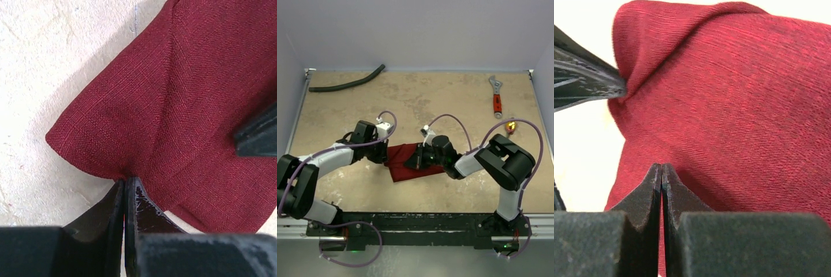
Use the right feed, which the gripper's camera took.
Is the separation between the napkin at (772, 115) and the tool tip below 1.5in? No
